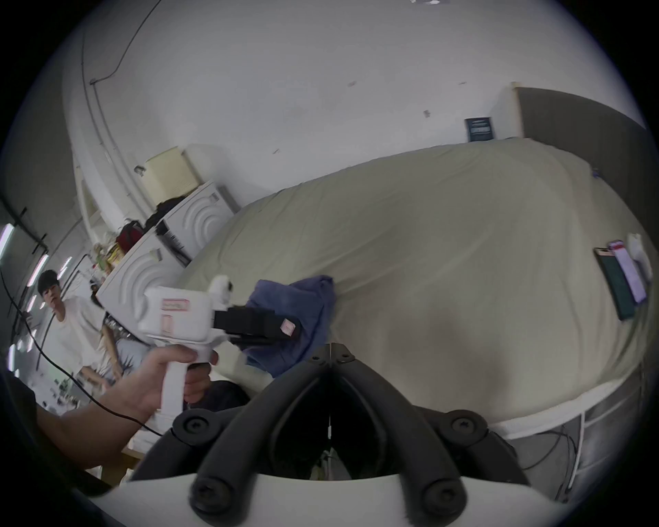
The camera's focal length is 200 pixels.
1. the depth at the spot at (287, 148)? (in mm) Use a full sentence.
The camera is separated from the spot at (287, 148) by 1141 millimetres.
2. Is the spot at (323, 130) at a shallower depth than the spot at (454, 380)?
no
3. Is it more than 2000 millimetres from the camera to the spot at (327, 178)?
no
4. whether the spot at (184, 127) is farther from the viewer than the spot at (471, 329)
yes
